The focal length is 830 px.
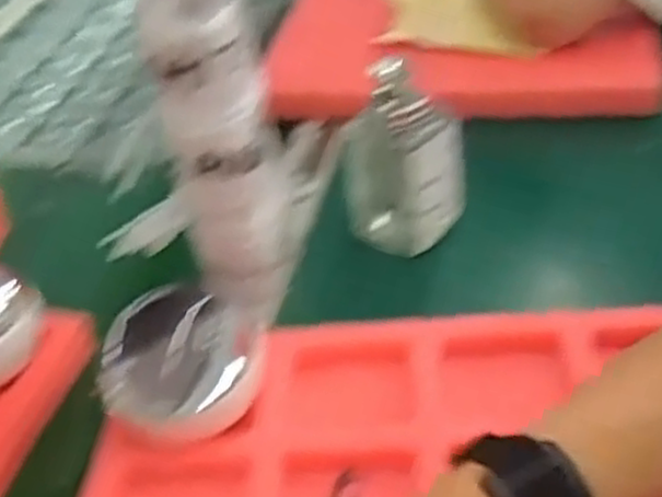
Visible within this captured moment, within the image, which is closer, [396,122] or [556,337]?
[556,337]

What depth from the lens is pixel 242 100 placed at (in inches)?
17.73

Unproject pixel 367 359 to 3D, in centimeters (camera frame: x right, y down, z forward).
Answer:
(1.9, 5.9, 43.7)

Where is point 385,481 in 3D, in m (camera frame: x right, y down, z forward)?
(0.026, 0.110, 0.391)

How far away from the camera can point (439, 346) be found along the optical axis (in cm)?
43.5

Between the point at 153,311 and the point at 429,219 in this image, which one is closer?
the point at 153,311

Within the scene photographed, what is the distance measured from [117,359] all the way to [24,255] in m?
0.384

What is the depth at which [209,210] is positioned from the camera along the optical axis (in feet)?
1.594

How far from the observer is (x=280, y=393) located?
41.6cm

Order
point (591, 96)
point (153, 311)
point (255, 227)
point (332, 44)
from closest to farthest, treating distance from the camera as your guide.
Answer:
1. point (153, 311)
2. point (255, 227)
3. point (591, 96)
4. point (332, 44)

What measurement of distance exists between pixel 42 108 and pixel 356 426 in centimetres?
53.1

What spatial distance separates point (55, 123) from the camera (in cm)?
74.4

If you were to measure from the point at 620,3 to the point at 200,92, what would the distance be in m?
0.403

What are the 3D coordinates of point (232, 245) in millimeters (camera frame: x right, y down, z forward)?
(-60, -2, 506)

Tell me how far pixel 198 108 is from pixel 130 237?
95 mm

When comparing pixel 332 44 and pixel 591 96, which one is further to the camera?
pixel 332 44

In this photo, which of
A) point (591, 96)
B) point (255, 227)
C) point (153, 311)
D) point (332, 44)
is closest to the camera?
point (153, 311)

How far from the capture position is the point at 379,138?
535 mm

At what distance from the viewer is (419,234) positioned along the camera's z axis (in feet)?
1.767

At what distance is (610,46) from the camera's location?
2.194ft

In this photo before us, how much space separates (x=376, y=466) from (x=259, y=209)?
0.569ft

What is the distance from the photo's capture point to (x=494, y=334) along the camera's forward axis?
438mm

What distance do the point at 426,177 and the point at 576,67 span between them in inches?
8.61
